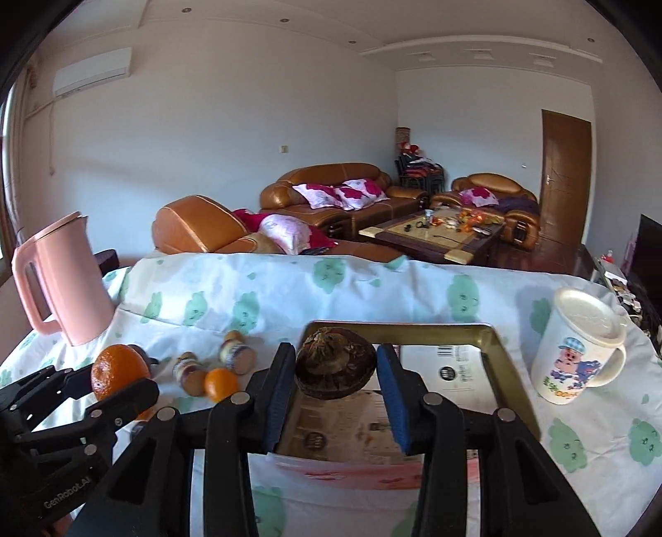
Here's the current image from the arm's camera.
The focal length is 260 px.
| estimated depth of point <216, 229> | 1.147 metres. |
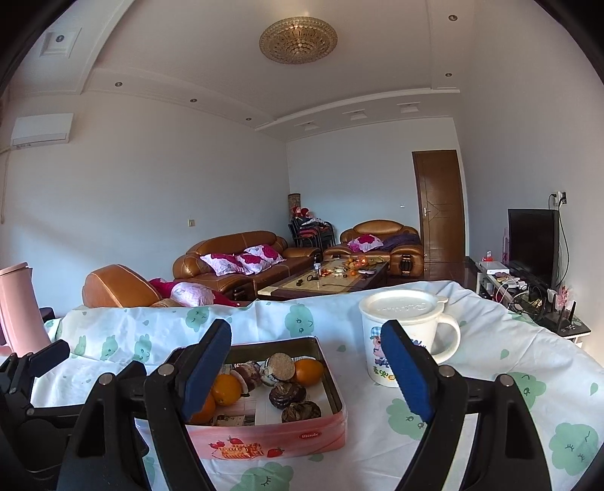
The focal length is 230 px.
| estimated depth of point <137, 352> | 0.309 metres. |
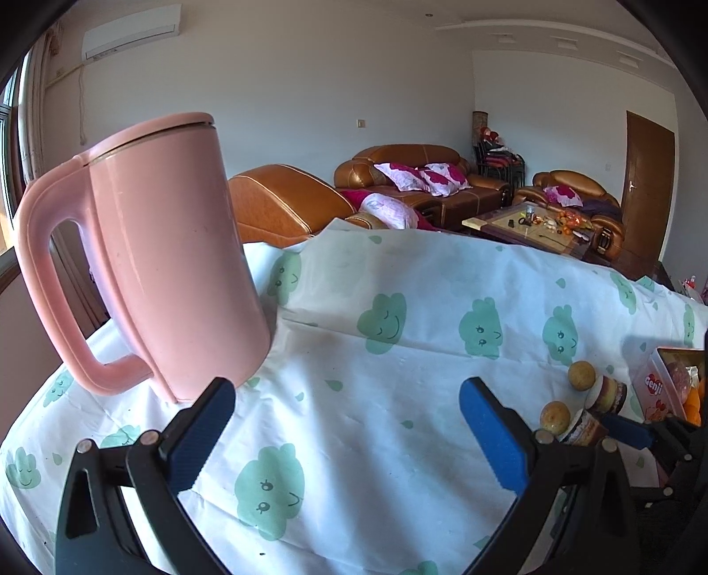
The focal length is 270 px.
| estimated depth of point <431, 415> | 0.177 metres. |
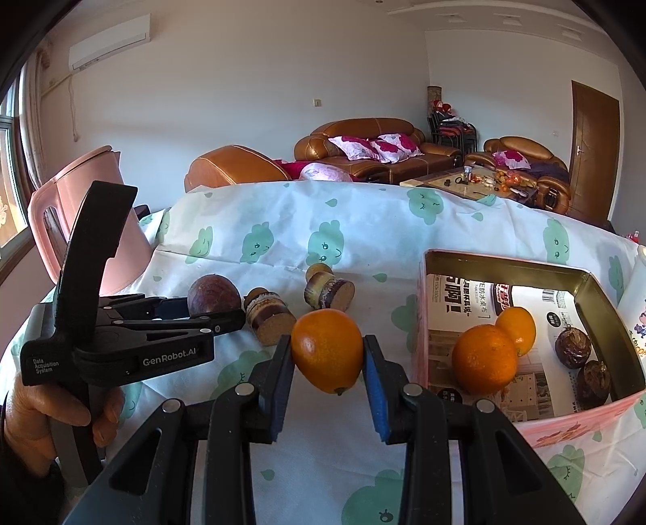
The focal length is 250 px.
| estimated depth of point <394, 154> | 2.300 metres. |
